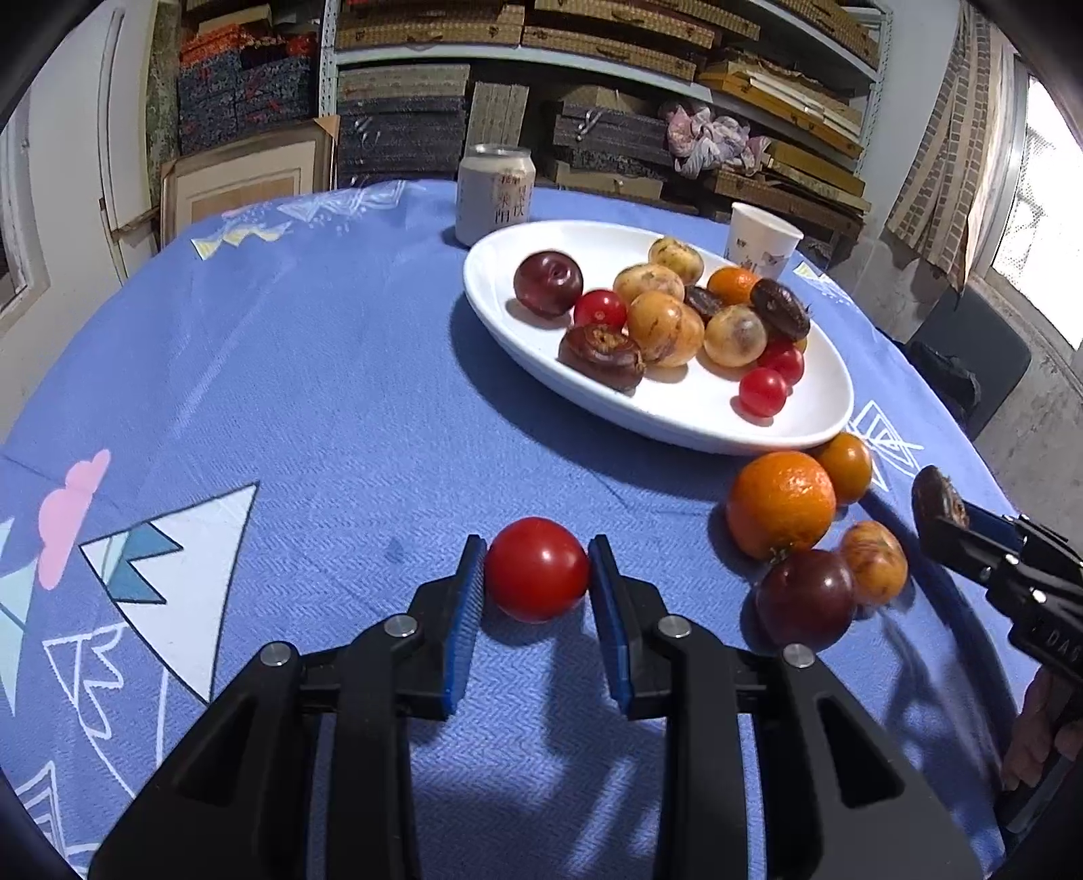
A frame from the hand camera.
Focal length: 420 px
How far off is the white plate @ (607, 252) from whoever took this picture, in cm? 30.6
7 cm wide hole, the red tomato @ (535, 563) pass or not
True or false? True
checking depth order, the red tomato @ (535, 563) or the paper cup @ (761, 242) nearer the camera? red tomato
